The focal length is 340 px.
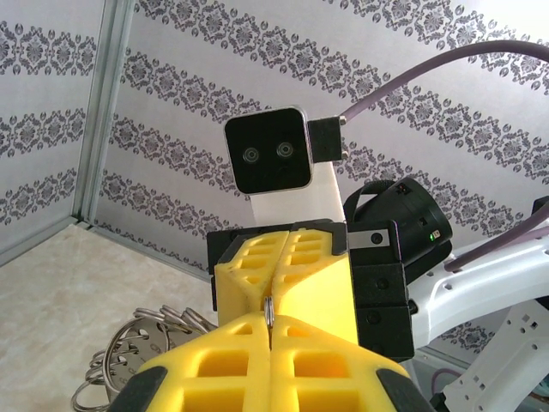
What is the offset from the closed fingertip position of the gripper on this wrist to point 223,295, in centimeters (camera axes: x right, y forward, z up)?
(-1.7, 2.5, 0.4)

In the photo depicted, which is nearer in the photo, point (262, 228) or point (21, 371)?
point (262, 228)

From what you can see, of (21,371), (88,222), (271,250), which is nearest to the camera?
(271,250)

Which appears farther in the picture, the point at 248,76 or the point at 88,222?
the point at 88,222

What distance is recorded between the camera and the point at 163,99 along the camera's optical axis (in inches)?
26.91

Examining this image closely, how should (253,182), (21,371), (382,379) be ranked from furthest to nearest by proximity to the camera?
1. (21,371)
2. (253,182)
3. (382,379)

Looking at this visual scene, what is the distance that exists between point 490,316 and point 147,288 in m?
0.735

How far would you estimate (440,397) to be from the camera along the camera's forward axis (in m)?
0.475

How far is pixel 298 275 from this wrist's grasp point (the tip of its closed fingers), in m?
0.022

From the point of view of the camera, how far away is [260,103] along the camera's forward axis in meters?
0.656

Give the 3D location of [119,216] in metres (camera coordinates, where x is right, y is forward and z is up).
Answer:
(-0.356, 0.802, -0.019)

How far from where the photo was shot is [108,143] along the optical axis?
29.05 inches

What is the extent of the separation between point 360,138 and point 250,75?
24.3 centimetres

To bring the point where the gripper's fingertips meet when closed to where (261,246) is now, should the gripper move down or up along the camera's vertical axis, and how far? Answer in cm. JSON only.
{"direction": "up", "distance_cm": 1.8}

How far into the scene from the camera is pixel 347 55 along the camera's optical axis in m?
0.602

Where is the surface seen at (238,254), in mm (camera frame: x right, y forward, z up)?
(-13, 138, -19)

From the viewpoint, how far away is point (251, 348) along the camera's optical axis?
7.2 centimetres

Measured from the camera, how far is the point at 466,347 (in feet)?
2.558

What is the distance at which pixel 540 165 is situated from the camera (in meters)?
0.620

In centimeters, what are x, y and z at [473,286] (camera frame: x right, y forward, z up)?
(17.5, 28.5, -6.6)

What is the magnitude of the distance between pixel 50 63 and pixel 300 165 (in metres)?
0.570

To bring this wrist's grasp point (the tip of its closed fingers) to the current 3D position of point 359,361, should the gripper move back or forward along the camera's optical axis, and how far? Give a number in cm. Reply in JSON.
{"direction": "back", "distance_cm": 2.7}

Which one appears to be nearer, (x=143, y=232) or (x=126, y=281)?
(x=126, y=281)

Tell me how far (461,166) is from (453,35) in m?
0.232

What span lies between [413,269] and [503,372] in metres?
0.266

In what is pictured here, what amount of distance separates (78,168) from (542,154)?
0.929 m

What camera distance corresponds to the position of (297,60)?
61.7cm
